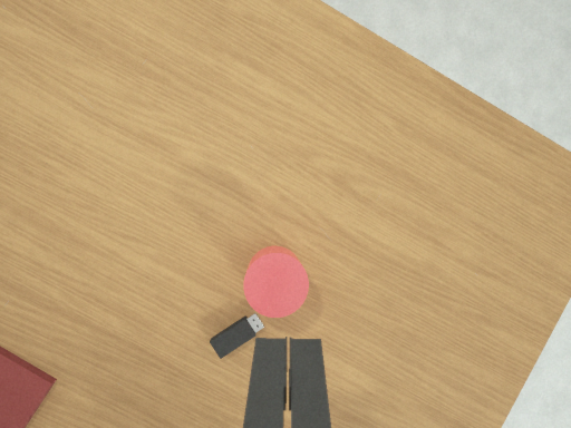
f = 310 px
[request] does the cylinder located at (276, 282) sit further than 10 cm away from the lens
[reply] Yep
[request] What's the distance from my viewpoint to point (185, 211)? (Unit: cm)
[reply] 26.7
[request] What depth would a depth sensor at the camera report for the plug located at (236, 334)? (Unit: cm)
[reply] 26.1
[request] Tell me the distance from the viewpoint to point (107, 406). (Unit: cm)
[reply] 26.5
